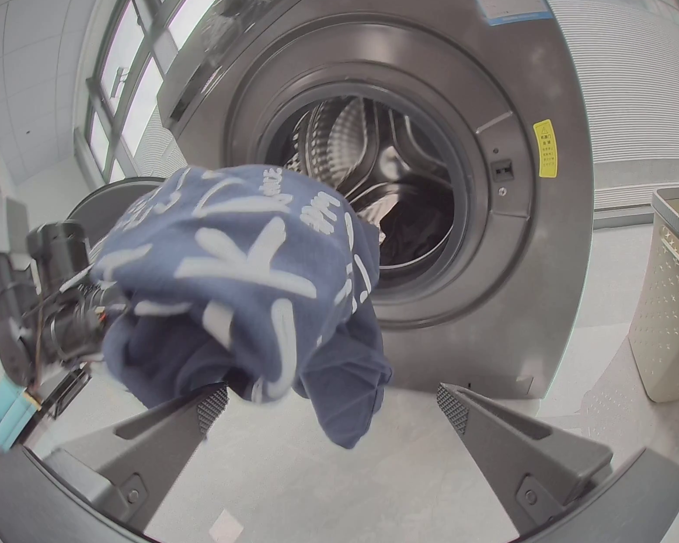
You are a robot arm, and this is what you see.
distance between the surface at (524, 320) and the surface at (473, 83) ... 298 mm.
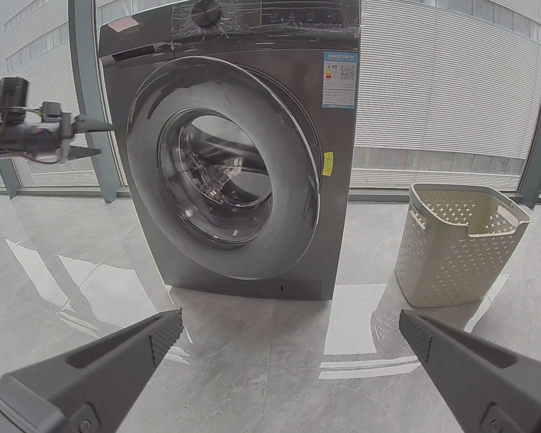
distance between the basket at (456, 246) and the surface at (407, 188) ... 876 mm.
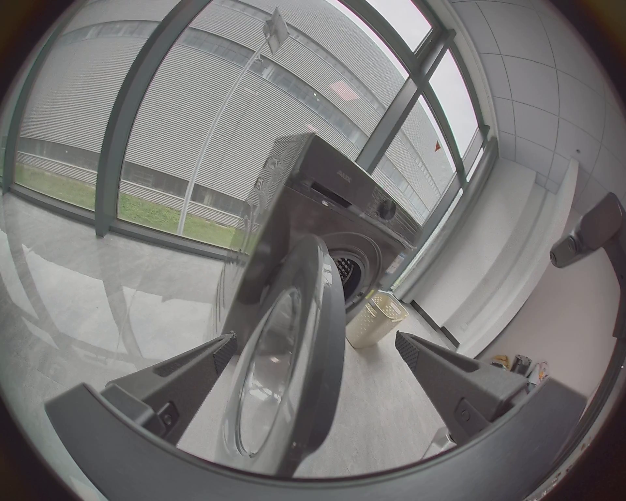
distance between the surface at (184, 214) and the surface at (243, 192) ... 411 mm.
